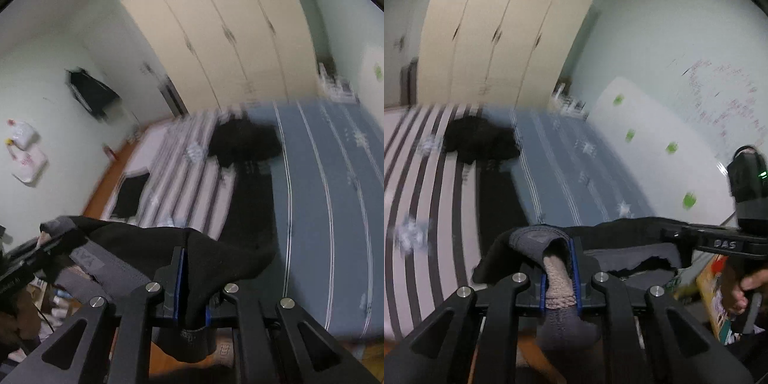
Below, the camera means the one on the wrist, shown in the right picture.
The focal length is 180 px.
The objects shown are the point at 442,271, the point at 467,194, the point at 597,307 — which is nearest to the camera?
the point at 597,307

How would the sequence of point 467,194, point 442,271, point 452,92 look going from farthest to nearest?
point 452,92 > point 467,194 > point 442,271

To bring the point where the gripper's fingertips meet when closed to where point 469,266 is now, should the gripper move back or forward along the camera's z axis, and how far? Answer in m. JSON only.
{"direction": "forward", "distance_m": 0.364}

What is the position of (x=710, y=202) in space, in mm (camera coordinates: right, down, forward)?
(801, 59, 848)

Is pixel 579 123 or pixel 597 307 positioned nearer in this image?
pixel 597 307

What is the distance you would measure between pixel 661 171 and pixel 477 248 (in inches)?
45.90

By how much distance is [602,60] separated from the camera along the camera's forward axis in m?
1.649

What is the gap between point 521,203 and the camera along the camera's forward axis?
0.754 m

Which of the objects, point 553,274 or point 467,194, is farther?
point 467,194

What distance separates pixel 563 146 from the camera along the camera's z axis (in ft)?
3.815

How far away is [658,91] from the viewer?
1.128m

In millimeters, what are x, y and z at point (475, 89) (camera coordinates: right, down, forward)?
(-1056, -1114, 1498)

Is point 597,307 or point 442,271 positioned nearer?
point 597,307

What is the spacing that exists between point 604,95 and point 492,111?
1.082m

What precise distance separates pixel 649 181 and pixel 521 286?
129.6cm

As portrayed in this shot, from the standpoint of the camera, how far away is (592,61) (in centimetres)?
179.9

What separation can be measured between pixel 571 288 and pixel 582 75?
8.010ft

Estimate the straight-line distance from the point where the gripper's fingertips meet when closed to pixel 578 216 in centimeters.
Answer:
70.6

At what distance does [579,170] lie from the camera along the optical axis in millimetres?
1058

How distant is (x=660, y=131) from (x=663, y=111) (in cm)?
15.9

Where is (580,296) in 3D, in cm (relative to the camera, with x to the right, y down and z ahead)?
(0.3, 4.5, 6.9)

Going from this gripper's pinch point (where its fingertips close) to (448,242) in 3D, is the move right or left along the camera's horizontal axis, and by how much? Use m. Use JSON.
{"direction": "left", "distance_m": 0.441}

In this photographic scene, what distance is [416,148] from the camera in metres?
0.683

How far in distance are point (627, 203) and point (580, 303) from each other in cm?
102.0

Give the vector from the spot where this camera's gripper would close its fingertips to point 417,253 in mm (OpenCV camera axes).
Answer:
(-536, 184, 289)

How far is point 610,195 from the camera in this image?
102.1 cm

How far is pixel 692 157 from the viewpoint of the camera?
0.952m
